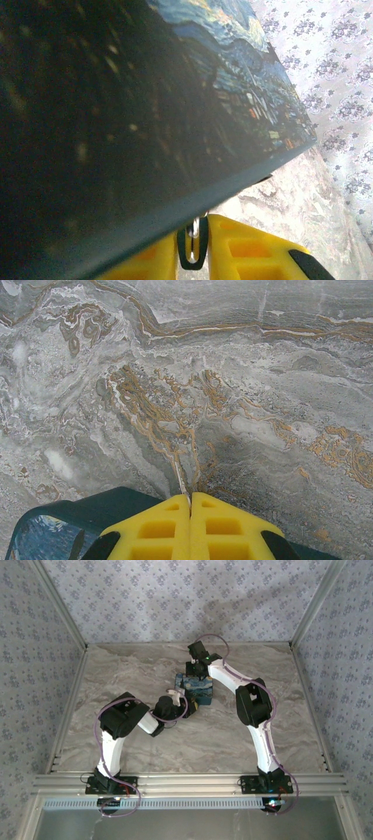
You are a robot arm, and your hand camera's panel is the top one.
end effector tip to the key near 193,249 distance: 0.5 in
